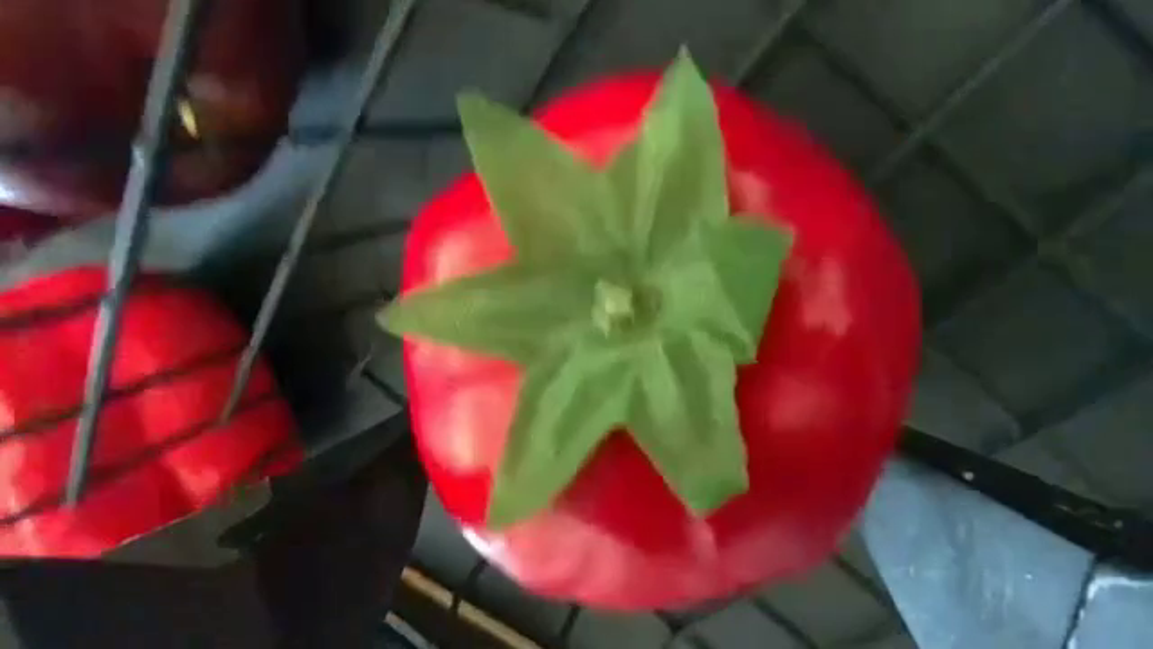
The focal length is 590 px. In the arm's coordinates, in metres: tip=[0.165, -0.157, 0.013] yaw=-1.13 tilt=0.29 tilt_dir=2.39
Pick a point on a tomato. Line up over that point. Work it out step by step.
Tomato: at (182, 457)
Spot straight below the gripper: (635, 432)
Offset right in the picture ≈ -0.111 m
Offset up in the picture ≈ -0.024 m
Picture right, in the arm's axes = (cos(yaw), sin(yaw)) = (cos(-1.13), sin(-1.13)) = (0.427, -0.904)
Picture up, in the arm's axes = (-sin(yaw), cos(yaw)) = (0.904, 0.427)
Move = offset right * picture right + offset up * picture up = -0.111 * (0.427, -0.904) + (-0.024) * (0.904, 0.427) = (-0.069, 0.090) m
Target = tip + move = (0.165, -0.157) + (-0.069, 0.090) = (0.096, -0.067) m
Length of the move = sqrt((-0.069)^2 + 0.090^2) = 0.113 m
Lined up before the move (within 0.02 m)? 0.113 >= 0.02, so no
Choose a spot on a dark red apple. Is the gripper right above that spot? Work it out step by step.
Dark red apple: at (78, 44)
Spot straight below the gripper: (635, 432)
Offset right in the picture ≈ -0.089 m
Offset up in the picture ≈ 0.066 m
Picture right, in the arm's axes = (cos(yaw), sin(yaw)) = (cos(-1.13), sin(-1.13)) = (0.427, -0.904)
Picture up, in the arm's axes = (-sin(yaw), cos(yaw)) = (0.904, 0.427)
Move = offset right * picture right + offset up * picture up = -0.089 * (0.427, -0.904) + 0.066 * (0.904, 0.427) = (0.022, 0.109) m
Target = tip + move = (0.165, -0.157) + (0.022, 0.109) = (0.187, -0.048) m
Length of the move = sqrt(0.022^2 + 0.109^2) = 0.111 m
Lined up (within 0.02 m)? 0.111 >= 0.02, so no
